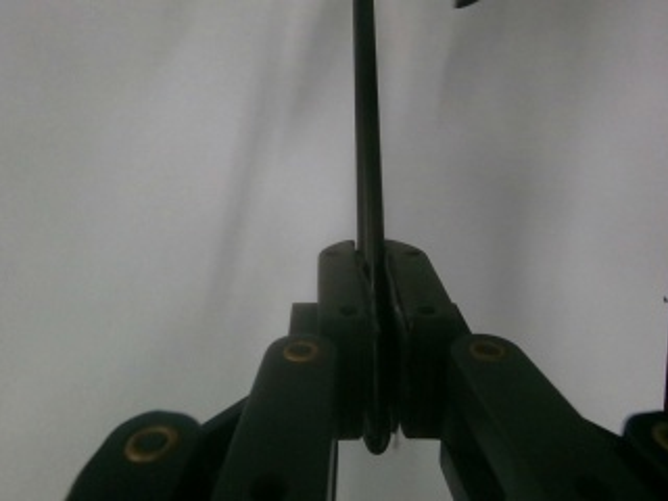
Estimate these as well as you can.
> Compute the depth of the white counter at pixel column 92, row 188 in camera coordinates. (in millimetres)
Approximately 146 mm.
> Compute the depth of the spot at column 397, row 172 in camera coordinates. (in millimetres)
165 mm.
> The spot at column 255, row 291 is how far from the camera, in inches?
I'd say 5.7 in.
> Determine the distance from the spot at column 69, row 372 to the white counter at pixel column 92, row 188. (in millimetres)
Straight line: 58 mm.
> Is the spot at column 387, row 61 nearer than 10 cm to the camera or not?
no
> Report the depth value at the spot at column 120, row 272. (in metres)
0.140 m or so.
